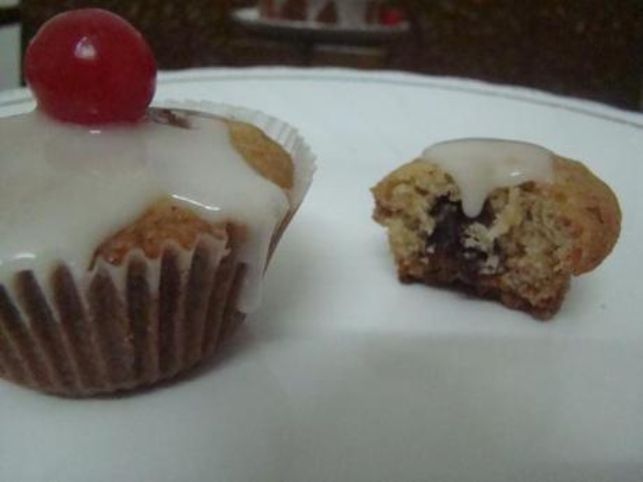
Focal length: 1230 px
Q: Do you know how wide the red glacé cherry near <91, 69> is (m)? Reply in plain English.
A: Width-wise, the red glacé cherry near <91, 69> comes in at 0.020m.
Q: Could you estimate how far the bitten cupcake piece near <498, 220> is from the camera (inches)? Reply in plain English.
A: The z-distance from the camera to the bitten cupcake piece near <498, 220> is 8.3in.
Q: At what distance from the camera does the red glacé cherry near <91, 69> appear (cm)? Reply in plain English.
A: Looking through the camera, the red glacé cherry near <91, 69> is about 18.7cm away.
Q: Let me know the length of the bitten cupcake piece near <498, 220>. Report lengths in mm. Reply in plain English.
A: At its longest, the bitten cupcake piece near <498, 220> measures roughly 42mm.
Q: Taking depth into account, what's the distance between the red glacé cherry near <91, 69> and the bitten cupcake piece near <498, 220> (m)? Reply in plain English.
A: From the red glacé cherry near <91, 69> to the bitten cupcake piece near <498, 220> it is 0.073m.
